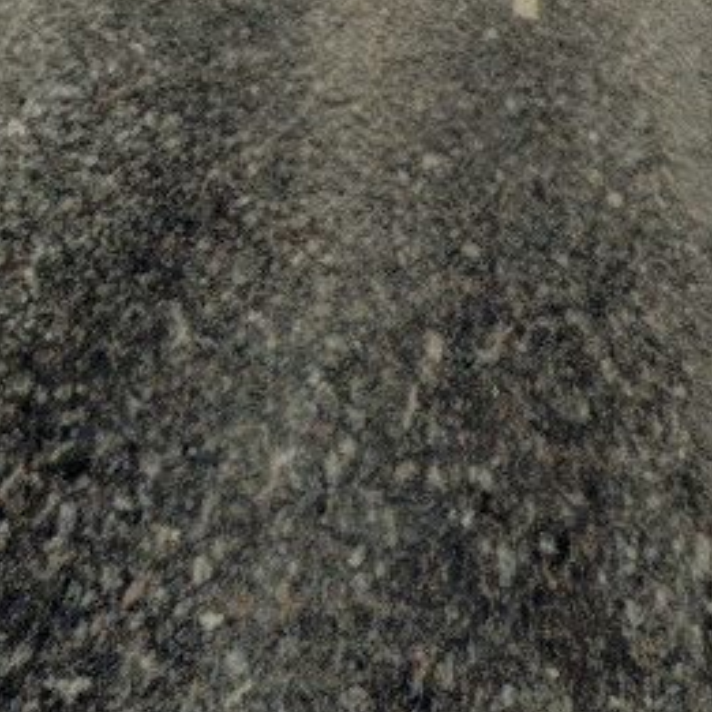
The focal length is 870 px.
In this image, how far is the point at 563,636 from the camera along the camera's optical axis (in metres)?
3.12

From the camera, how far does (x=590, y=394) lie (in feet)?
12.6

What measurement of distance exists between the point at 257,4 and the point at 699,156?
2857 mm

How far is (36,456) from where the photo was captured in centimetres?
351

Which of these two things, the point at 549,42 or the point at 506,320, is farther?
the point at 549,42

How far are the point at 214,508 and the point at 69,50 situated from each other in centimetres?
302

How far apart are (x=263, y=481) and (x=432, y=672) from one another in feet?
3.22

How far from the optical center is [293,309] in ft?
13.2

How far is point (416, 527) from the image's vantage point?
3372 millimetres

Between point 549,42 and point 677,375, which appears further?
point 549,42

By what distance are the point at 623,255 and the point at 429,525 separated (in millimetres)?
1936

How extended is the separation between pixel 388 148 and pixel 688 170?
178 cm

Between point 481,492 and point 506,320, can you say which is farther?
point 506,320

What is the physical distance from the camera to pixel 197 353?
12.6 ft

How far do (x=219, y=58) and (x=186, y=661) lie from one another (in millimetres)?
3464

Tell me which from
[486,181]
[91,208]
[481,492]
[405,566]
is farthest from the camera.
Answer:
[486,181]

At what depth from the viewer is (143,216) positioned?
4.35 m

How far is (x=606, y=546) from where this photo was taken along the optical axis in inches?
132

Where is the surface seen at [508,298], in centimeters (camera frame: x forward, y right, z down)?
(416, 76, -27)

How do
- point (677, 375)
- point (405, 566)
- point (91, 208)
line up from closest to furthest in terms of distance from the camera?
point (405, 566)
point (677, 375)
point (91, 208)

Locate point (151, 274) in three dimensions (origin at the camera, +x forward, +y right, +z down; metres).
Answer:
(4.12, -0.88, -0.36)

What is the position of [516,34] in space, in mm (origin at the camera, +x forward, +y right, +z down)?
(5631, 1075, -2091)

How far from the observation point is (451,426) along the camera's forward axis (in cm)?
368
